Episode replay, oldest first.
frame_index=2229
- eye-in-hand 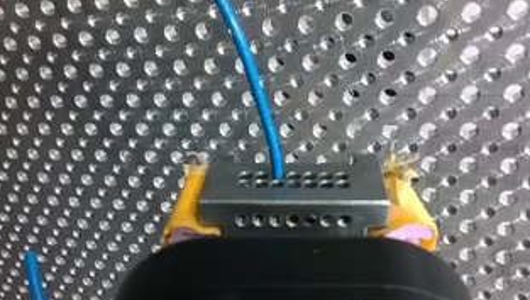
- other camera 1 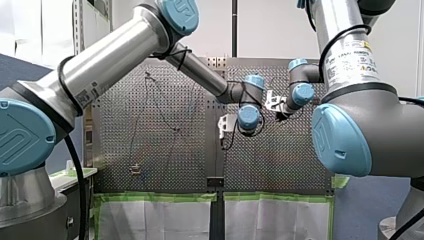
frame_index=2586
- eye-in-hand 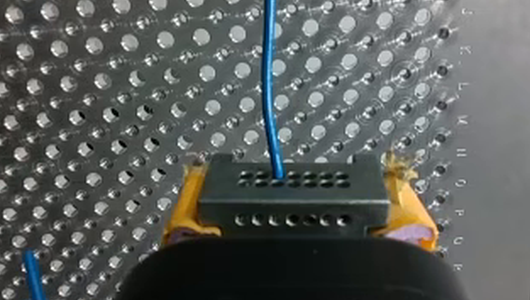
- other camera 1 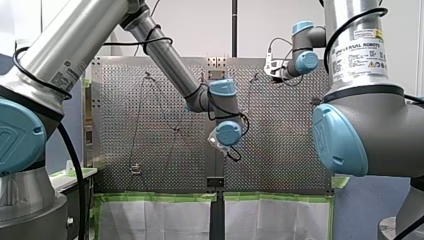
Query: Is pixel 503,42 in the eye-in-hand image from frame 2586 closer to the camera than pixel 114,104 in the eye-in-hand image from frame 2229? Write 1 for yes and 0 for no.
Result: 1
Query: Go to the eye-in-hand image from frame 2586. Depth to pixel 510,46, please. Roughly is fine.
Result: Approx. 271 mm
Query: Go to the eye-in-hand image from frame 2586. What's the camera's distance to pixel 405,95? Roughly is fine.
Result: Approx. 286 mm
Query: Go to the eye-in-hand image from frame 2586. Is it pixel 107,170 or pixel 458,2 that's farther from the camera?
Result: Pixel 107,170
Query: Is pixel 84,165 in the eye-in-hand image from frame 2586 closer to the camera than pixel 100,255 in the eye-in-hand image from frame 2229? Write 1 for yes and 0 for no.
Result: 1
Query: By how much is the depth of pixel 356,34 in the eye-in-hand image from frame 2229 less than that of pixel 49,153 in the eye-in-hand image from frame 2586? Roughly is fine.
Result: 62 mm
